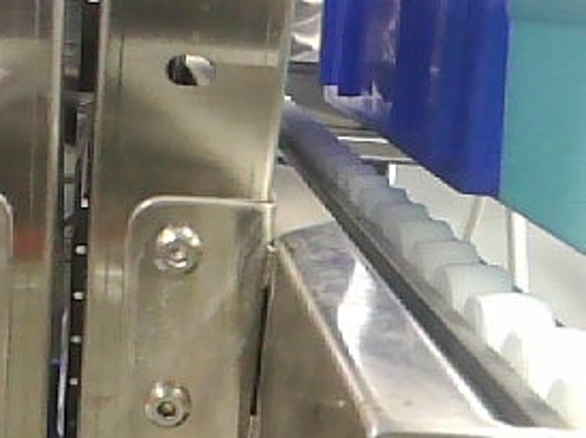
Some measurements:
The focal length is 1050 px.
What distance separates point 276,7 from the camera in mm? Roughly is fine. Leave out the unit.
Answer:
278
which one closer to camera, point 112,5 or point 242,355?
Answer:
point 112,5
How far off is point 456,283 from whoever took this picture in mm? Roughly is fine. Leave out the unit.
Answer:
343
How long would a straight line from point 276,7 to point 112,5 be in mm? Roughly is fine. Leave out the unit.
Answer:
46
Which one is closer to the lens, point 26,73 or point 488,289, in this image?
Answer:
point 26,73
